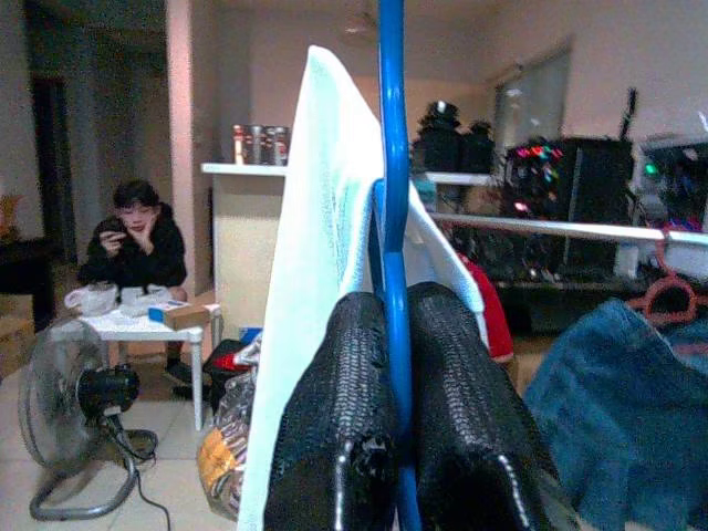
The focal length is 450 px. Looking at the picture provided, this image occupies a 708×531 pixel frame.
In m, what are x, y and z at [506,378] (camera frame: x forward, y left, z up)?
(0.067, -0.023, -0.018)

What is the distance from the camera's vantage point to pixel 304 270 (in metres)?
0.173

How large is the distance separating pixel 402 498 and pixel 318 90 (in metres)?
0.170

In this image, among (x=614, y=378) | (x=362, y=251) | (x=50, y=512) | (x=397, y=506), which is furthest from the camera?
(x=50, y=512)

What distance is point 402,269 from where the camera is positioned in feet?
0.271

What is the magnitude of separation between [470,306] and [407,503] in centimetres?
4.7

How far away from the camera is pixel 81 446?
1.200 m

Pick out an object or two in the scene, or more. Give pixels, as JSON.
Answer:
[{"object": "thin blue plastic hanger", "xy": [391, 167]}]

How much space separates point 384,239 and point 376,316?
0.053 ft

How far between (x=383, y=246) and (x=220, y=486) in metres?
1.253

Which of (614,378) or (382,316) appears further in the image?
(614,378)

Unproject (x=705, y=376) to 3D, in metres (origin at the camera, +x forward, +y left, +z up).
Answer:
(0.577, -0.457, -0.152)

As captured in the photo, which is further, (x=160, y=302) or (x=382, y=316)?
(x=160, y=302)

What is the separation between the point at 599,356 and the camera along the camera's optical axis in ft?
1.992

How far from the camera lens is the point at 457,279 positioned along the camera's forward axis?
10.7 centimetres

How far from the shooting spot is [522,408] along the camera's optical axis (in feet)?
0.208

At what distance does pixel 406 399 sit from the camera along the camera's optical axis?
0.069 metres

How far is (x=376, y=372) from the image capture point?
66 millimetres
